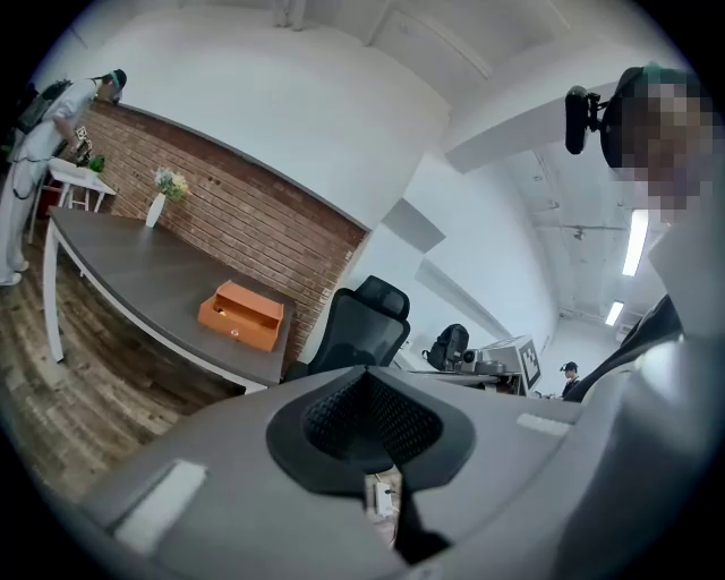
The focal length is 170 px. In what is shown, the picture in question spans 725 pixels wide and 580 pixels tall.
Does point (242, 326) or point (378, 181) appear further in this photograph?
point (378, 181)

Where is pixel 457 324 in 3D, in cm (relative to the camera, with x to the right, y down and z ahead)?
(83.0, 31.6, 138.3)

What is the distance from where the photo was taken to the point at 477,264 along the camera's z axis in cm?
144.8

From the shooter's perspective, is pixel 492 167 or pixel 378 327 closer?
pixel 378 327

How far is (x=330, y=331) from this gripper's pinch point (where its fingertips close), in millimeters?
853

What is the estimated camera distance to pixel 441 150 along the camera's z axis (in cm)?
92.1

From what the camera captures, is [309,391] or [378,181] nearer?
[309,391]

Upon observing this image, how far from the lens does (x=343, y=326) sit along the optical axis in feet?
3.109

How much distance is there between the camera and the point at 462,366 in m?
0.206

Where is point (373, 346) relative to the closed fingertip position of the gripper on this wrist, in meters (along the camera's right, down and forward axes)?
(0.053, 0.290, 0.884)

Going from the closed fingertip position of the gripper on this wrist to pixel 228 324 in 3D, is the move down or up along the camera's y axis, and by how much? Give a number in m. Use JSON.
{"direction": "down", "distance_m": 0.048}

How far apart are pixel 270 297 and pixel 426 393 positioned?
1008mm

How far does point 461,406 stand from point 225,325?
55.5cm

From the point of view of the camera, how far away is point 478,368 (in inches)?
7.21

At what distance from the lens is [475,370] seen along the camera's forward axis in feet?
0.610

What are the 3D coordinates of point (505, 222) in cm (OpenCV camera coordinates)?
(161.4, -75.2, 153.2)

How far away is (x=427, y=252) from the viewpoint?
3.810 ft

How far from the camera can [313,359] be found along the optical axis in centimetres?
88.0

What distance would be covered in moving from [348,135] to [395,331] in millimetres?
1316

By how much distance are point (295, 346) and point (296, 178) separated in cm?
114.5

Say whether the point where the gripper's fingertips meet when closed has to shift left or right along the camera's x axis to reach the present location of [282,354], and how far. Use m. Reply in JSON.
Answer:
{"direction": "left", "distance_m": 0.267}

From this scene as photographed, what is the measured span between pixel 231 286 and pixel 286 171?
2.439 ft

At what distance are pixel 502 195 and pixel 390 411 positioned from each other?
2355 mm

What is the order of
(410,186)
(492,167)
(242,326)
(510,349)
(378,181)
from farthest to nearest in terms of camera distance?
1. (492,167)
2. (378,181)
3. (410,186)
4. (242,326)
5. (510,349)

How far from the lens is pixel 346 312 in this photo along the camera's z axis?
0.958 meters

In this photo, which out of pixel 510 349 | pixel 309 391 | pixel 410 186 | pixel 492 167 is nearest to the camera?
pixel 309 391

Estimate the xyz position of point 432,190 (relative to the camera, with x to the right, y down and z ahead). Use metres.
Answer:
(0.432, -0.614, 0.941)
